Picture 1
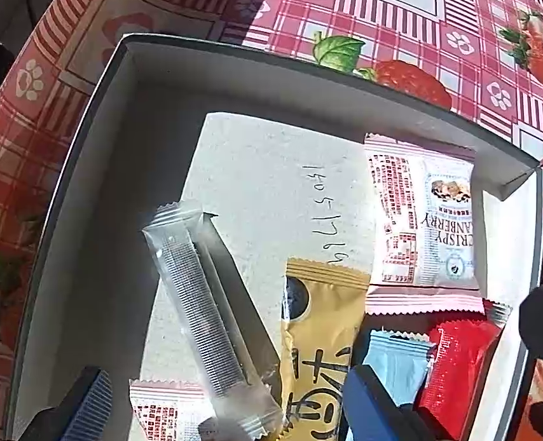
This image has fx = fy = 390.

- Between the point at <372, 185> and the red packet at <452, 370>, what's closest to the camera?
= red packet at <452, 370>
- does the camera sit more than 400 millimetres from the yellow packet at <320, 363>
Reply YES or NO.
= NO
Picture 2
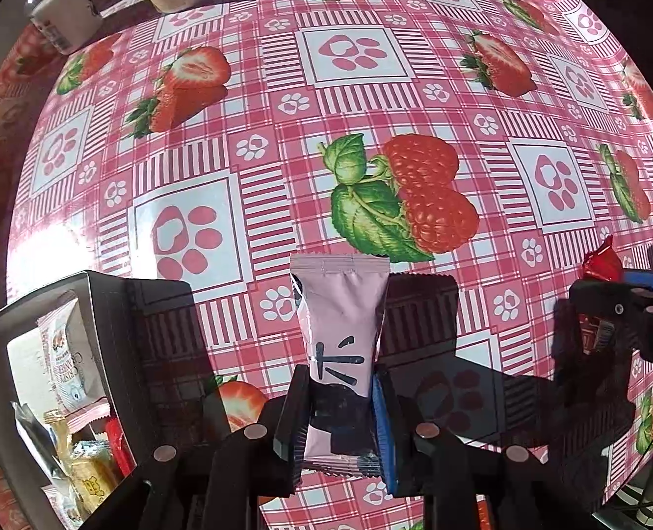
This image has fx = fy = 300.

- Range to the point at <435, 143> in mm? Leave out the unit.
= 168
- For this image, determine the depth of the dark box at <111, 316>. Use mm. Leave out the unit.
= 129
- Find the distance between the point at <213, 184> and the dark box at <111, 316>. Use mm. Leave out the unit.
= 93
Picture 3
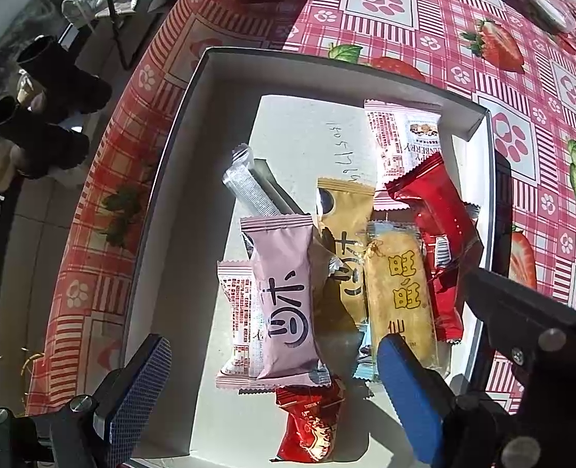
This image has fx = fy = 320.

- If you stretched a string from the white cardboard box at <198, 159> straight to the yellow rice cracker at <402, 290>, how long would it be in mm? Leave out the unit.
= 155
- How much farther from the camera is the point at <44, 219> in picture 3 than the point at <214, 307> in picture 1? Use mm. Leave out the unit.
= 569
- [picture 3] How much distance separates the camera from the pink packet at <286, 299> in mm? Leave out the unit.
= 158
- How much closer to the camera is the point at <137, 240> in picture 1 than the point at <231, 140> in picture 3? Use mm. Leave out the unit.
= 48
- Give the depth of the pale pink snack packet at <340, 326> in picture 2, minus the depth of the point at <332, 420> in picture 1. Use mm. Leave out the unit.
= -32
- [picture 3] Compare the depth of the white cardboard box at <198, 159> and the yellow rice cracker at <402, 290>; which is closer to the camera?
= yellow rice cracker
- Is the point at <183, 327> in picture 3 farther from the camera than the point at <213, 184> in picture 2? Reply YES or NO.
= YES
